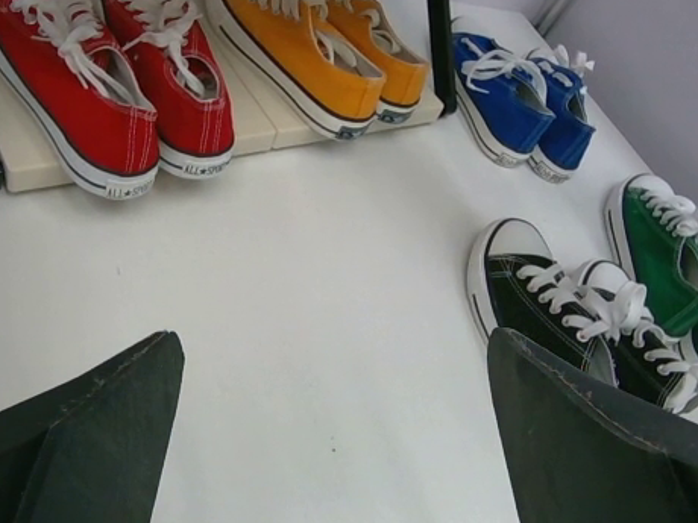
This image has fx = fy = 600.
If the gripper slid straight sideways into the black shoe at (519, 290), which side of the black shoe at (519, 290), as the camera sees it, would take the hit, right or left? left
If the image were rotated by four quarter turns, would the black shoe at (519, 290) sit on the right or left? right
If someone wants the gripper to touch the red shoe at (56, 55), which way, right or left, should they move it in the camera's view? left
